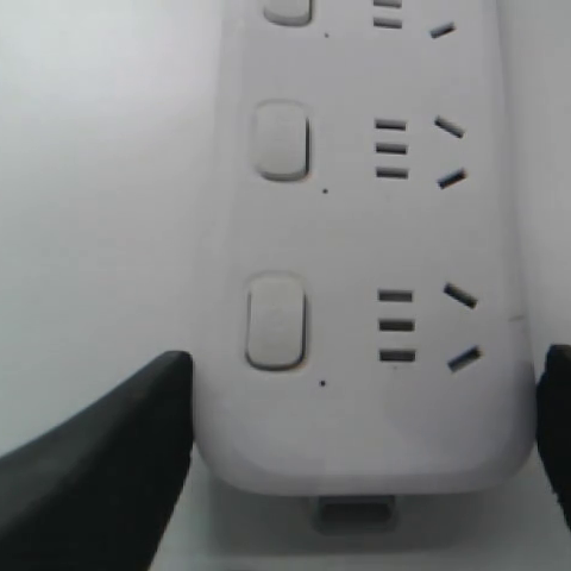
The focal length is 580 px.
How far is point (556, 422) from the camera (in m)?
0.09
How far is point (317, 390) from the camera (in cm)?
11.5
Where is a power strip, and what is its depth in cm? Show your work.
Location: (362, 356)
Edges: (202, 247), (514, 247)
Size in pixels = 514 − 202 = 312 px
Actual size ≈ 6.9 cm
Depth = focal length × actual size / size in pixels = 580 × 6.9 / 312 = 12.8 cm
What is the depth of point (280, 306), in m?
0.12
